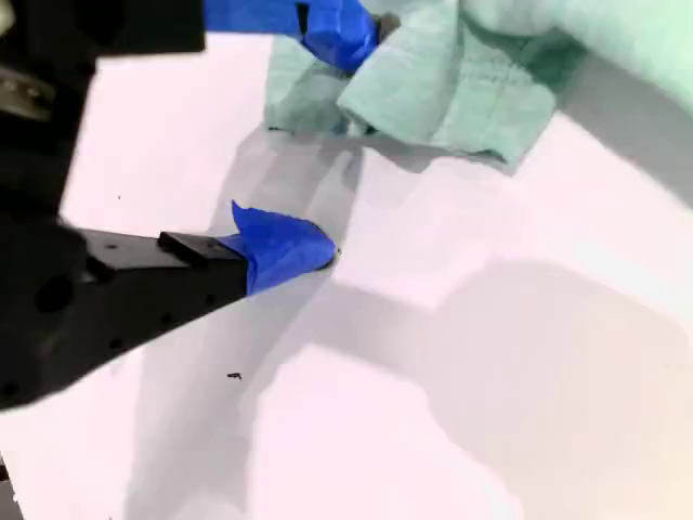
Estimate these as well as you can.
[request] How much farther into the scene does the spot at pixel (184,353) lie than the spot at pixel (631,327) (mm)? No need to be exact.
[reply] Just about 81mm.
[request] How much farther into the scene does the spot at pixel (165,208) lie than the spot at pixel (287,402) (mm)? No need to be exact.
[reply] Just about 56mm.
[request] Could you estimate how far the spot at pixel (493,376) is from the camera (mm)? No need to be exact.
[reply] The camera is 111mm from the spot at pixel (493,376).
